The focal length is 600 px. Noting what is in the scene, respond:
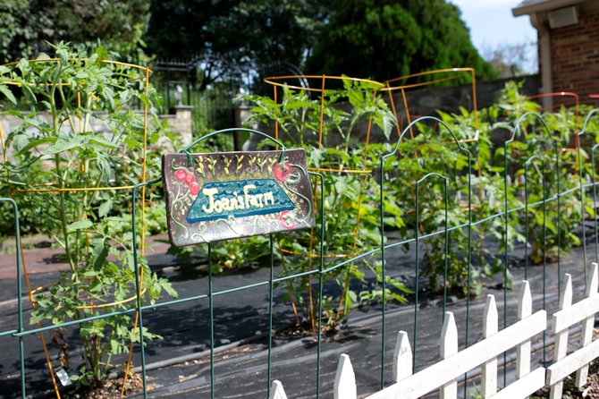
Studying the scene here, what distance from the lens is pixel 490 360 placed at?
2203mm

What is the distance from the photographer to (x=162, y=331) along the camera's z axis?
3.18 m

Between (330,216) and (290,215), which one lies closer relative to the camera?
(290,215)

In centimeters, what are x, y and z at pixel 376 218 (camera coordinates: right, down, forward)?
(42, 10, 326)

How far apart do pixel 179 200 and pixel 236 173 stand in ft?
0.65

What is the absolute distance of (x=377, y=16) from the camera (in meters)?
12.4

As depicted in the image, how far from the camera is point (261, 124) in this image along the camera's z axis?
466 inches

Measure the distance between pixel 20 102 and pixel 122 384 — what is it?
321 inches

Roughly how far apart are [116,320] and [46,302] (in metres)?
0.25

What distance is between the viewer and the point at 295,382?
2557mm

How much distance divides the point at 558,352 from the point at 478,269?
4.42ft

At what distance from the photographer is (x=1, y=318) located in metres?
3.65

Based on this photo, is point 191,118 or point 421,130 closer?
point 421,130

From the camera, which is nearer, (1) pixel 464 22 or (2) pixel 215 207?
(2) pixel 215 207

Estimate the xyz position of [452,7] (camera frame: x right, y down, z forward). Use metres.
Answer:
(3.39, -4.25, 13.29)

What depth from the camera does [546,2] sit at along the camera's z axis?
739cm

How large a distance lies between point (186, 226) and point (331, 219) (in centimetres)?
150

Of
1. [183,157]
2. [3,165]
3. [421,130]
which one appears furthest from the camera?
[421,130]

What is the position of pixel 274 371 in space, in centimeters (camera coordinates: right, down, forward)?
(-11, 76, 266)

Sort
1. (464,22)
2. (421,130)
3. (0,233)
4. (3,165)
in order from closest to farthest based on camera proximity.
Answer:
1. (3,165)
2. (421,130)
3. (0,233)
4. (464,22)

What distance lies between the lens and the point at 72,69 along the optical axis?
2.03 metres

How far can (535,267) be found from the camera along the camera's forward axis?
15.4ft

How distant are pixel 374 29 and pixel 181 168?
11.4 meters
